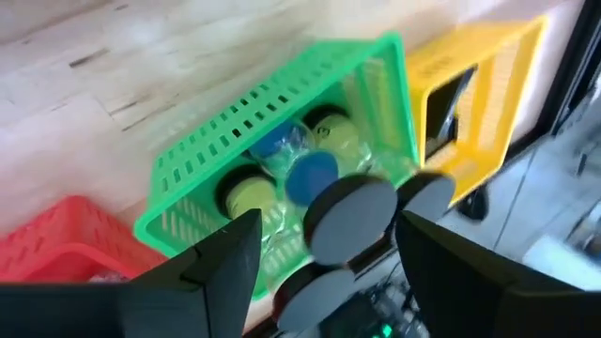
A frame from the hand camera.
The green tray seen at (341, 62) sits 8 centimetres from the gripper's fingertips.
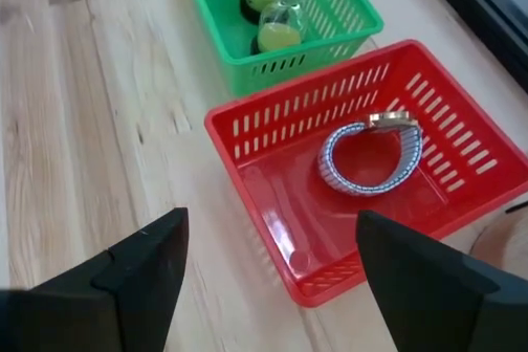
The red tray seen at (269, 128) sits 12 centimetres from the gripper's fingertips.
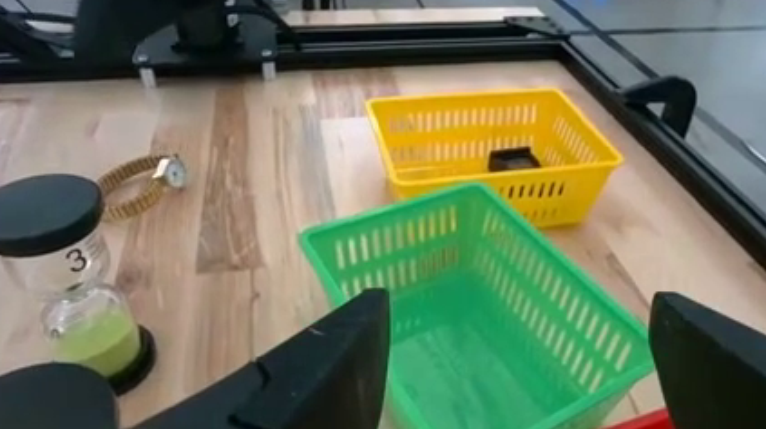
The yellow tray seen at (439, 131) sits 35 centimetres from the gripper's fingertips.
